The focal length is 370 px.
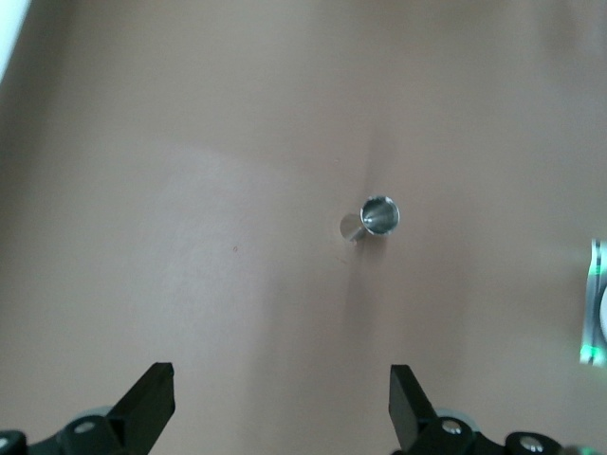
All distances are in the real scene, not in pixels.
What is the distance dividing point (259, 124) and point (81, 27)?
287mm

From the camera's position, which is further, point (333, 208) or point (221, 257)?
point (333, 208)

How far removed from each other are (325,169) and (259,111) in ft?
0.430

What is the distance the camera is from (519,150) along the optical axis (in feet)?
1.997

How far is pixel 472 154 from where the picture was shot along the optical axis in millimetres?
594

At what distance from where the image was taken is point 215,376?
488 mm

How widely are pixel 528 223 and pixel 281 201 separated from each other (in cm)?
40.3

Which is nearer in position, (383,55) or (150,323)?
(150,323)

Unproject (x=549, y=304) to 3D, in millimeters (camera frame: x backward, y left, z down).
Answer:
(-579, -386, 117)

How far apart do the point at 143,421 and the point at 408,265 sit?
18.75 inches

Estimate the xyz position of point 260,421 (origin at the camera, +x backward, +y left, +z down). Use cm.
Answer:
(-48.9, 6.2, 25.4)

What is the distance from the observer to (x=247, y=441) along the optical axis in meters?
0.483

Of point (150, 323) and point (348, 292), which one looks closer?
point (150, 323)

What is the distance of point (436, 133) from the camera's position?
23.18 inches

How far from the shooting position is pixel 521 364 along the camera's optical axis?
0.558 metres

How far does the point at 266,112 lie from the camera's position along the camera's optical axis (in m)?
0.549

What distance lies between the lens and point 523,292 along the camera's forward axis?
1.885 feet
